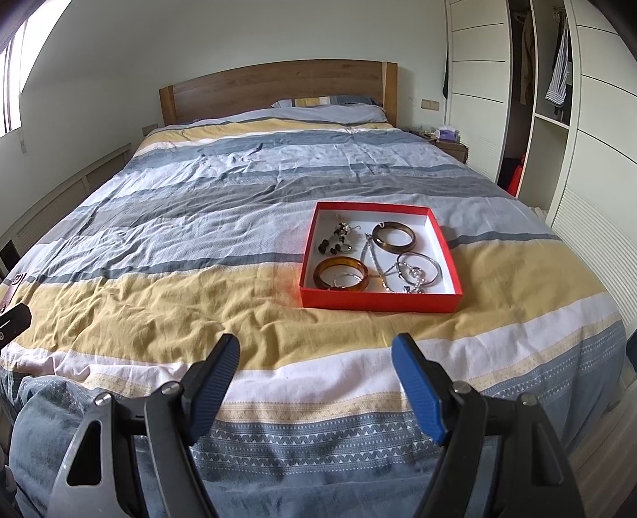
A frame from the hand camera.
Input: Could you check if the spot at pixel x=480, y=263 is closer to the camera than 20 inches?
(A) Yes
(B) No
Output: (A) Yes
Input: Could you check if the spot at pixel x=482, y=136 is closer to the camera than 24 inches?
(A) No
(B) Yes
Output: (A) No
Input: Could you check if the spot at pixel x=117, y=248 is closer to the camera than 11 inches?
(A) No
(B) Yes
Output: (A) No
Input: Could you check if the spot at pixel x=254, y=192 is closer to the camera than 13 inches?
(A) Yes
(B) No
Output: (B) No
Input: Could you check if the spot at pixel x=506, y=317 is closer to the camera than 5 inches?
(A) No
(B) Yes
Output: (A) No
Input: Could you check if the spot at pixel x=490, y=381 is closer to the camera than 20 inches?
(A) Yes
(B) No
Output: (A) Yes
